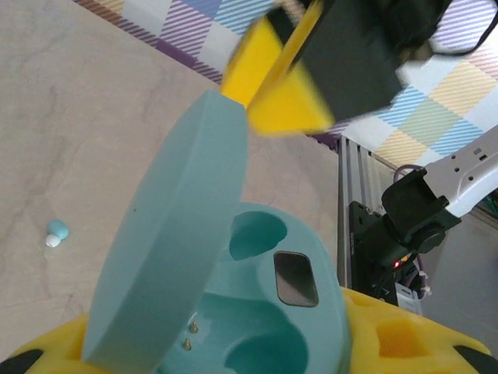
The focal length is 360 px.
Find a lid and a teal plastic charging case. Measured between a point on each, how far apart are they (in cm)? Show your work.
Lid: pixel (172, 236), depth ≈ 5.0 cm
Teal plastic charging case: pixel (219, 296), depth ≈ 7.0 cm
Difference across the image ≈ 1.6 cm
Depth difference = 7.0 − 5.0 = 2.0 cm
Straight-line distance = √(difference across the image² + depth difference²) = √(1.6² + 2.0²) = 2.6 cm
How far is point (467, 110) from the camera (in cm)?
70.5
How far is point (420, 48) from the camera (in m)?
0.178
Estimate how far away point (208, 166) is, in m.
0.055
